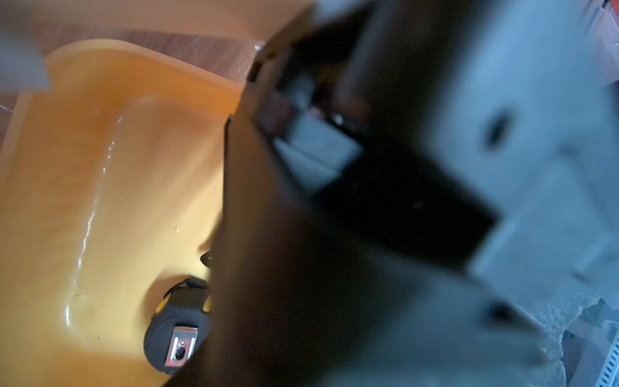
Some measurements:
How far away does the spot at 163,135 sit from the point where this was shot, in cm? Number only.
20.1
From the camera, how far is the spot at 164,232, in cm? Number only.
20.4
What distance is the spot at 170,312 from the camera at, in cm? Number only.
17.4
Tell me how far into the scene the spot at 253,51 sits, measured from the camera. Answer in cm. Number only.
22.0
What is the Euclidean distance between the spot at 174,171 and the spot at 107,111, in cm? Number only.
6.6
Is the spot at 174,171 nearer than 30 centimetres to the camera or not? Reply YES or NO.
YES
